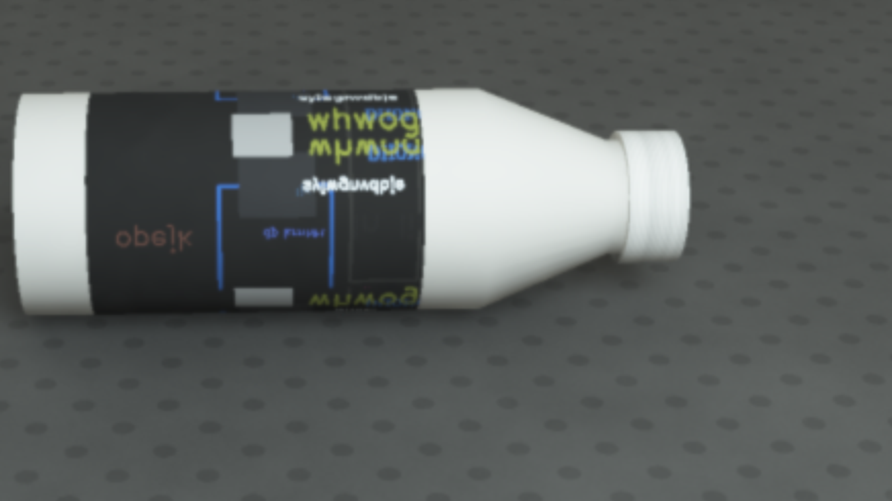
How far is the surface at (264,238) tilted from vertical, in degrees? 7 degrees.
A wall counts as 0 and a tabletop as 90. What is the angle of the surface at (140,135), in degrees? 60 degrees.
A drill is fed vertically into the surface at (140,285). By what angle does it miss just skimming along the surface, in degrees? 21 degrees.
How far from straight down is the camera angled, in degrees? 64 degrees.
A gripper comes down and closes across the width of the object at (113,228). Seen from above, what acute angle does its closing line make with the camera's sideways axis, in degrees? 82 degrees.
